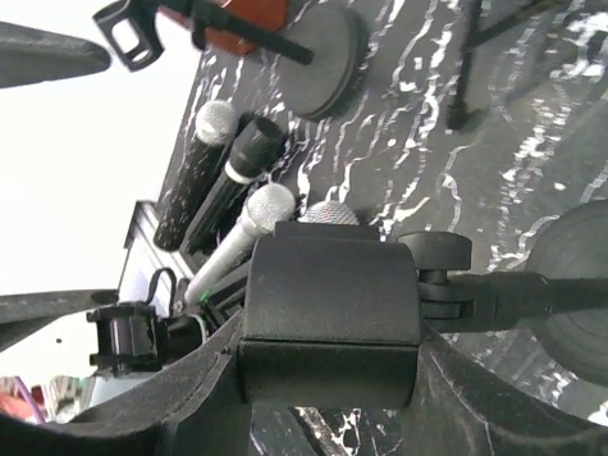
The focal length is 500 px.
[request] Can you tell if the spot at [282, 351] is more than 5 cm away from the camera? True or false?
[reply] True.
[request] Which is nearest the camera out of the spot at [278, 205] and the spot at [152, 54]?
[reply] spot at [152, 54]
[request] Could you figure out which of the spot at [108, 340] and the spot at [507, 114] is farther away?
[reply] spot at [108, 340]
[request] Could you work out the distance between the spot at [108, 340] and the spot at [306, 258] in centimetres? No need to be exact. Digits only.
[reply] 49
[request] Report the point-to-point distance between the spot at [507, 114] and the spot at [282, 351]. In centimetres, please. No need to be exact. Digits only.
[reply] 30
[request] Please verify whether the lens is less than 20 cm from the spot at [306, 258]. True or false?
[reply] True.
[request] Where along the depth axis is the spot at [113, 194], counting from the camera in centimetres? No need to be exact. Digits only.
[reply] 83
